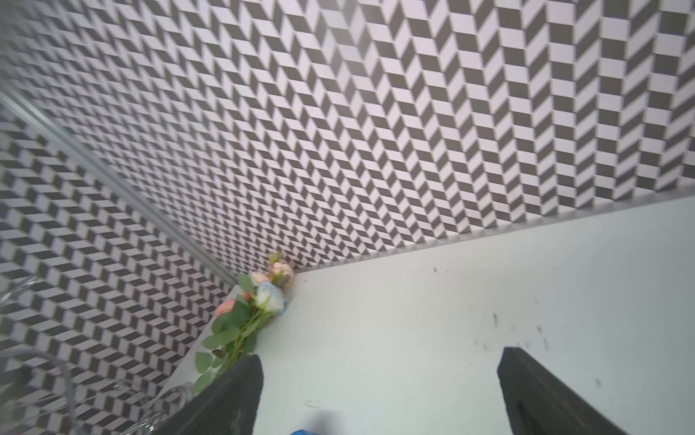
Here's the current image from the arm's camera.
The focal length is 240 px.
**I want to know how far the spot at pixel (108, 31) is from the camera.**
15.6 in

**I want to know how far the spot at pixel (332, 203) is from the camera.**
20.2 in

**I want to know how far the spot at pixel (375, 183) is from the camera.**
18.0 in

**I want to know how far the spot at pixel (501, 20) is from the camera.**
10.9 in

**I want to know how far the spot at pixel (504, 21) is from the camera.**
10.9 in

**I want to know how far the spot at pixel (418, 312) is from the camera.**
16.0 in

